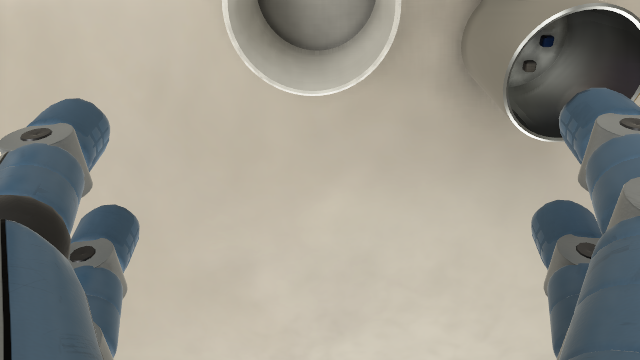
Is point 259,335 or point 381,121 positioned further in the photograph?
point 259,335

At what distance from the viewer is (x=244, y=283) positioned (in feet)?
1.519

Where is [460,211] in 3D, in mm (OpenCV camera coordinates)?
(132, 30, 409)

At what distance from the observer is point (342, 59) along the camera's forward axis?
0.297 m

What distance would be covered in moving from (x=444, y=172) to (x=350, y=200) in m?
0.088

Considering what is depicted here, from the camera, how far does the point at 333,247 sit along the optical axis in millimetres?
435

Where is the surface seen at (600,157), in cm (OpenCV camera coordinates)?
(6.1, -0.5, 9.4)

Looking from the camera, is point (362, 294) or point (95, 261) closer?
point (95, 261)

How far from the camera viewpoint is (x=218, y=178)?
39.7cm

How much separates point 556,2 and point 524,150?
15.8cm

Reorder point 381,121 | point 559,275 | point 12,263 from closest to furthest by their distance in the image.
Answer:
point 12,263 < point 559,275 < point 381,121

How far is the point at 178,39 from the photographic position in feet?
1.098

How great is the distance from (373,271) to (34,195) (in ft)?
1.291

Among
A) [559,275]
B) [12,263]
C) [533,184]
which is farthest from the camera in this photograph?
[533,184]

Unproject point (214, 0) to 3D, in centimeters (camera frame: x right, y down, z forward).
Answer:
(-7.7, -13.2, 32.0)

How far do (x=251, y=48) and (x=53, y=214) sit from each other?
20.1cm

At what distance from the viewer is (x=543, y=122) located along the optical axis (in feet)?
0.937

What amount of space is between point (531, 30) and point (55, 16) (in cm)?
32.9

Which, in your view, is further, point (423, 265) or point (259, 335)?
point (259, 335)

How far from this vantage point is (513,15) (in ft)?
0.861

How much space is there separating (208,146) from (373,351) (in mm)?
311

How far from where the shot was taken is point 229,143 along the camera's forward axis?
0.379 meters

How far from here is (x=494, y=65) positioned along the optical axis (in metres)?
0.263
